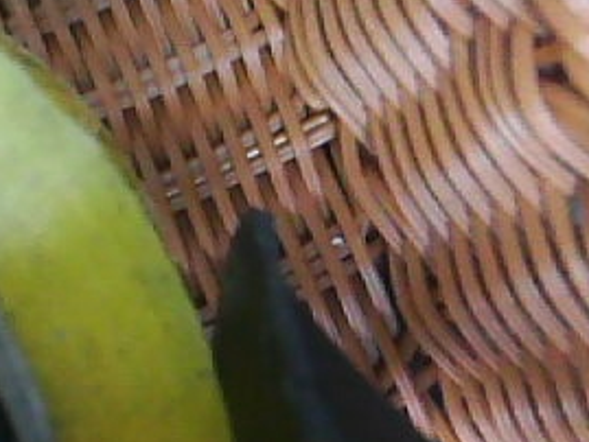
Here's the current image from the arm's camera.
### depth from camera for the spot at pixel column 165, row 97
Give it in m.
Roughly 0.191 m.

### Is the spot at pixel column 298, row 410 in excess of 0.12 m from the lens? True or false?
False.

### i need the depth for the spot at pixel column 108, row 88
Give it in m.
Roughly 0.190 m.

